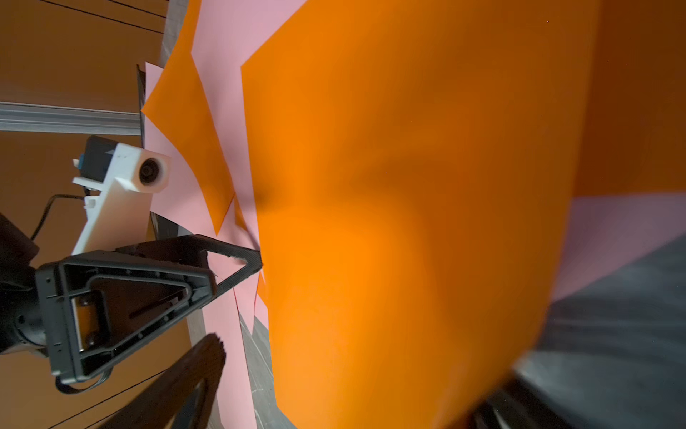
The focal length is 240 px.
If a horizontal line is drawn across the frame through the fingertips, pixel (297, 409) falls below it.
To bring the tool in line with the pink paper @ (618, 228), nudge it right.
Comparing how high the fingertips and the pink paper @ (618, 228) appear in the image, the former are lower.
